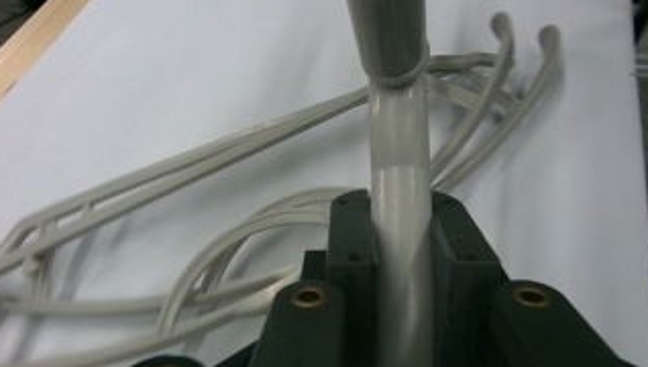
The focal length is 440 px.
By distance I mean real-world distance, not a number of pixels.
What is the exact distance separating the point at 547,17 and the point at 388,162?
12.04 inches

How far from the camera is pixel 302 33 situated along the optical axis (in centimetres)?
37.6

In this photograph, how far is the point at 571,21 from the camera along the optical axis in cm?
32.6

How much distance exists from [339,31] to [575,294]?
0.265m

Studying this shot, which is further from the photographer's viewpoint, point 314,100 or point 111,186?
point 314,100

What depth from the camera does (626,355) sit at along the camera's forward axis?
0.193m

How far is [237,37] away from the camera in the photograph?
390mm

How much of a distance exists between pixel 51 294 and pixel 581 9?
0.421 meters

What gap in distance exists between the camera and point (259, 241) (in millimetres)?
270

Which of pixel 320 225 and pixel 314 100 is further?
pixel 314 100

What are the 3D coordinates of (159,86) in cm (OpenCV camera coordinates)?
(-13.2, -7.8, 37.1)

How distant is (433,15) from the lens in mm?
358

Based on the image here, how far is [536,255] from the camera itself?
22.9 cm

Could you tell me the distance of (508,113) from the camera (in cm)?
27.7

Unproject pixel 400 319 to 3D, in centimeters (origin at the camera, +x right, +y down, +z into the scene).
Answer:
(1.5, 2.6, 8.4)

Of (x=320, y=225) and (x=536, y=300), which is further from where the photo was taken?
(x=320, y=225)

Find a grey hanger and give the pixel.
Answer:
[394,125]

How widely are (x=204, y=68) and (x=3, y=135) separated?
16.9cm
